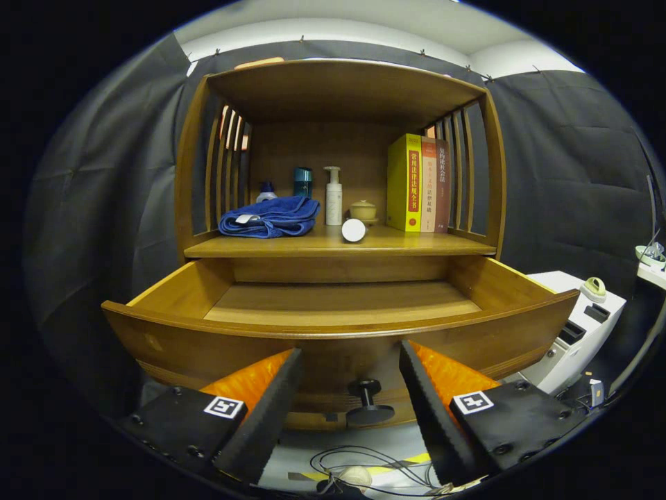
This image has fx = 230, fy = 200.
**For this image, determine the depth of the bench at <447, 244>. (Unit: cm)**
36.8 cm

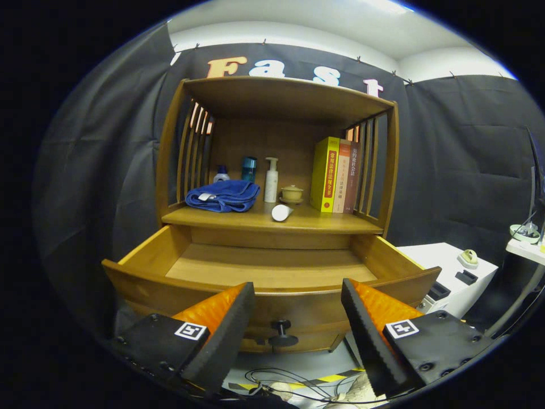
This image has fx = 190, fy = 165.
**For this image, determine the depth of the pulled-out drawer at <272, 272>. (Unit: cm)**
41.9 cm

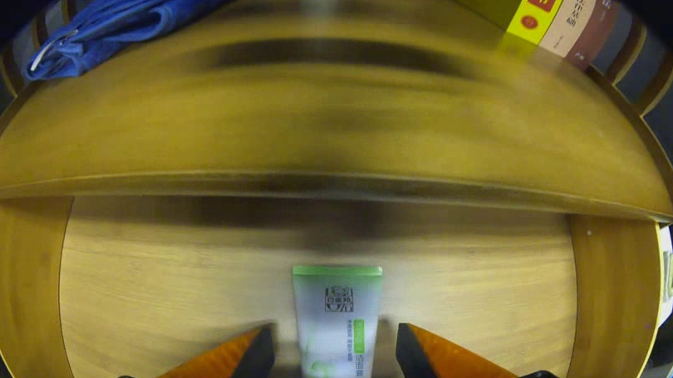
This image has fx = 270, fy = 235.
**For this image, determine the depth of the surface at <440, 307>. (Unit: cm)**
14.0 cm

